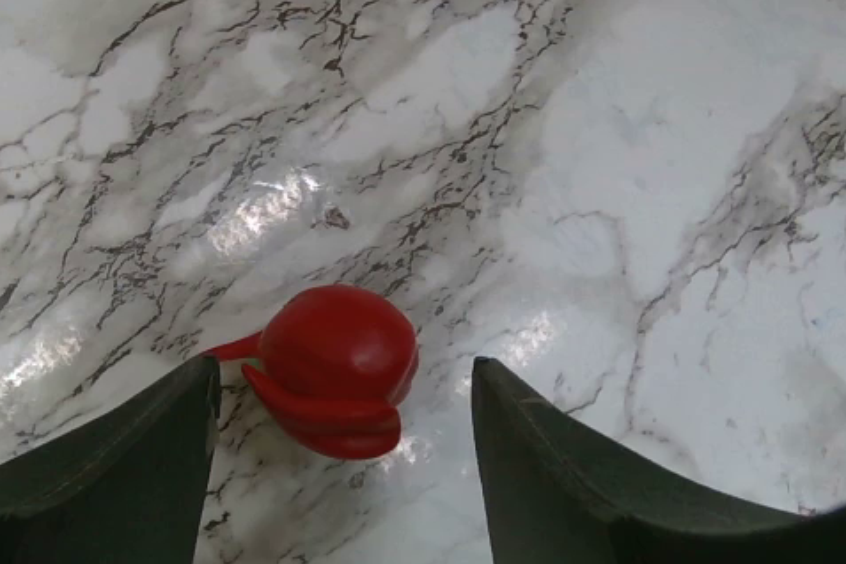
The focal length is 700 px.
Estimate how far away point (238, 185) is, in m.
0.183
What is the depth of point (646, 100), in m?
0.223
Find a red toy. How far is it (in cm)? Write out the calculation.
Pixel: (339, 359)
Endpoints: (282, 309), (399, 430)
Size in the image = √((399 − 282)² + (430 − 309)²) = 168 px
Real size ≈ 3.6 cm
Depth = focal length × real size ÷ size in the image = 700 × 3.6 ÷ 168 = 15.0 cm
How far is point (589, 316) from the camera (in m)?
0.210
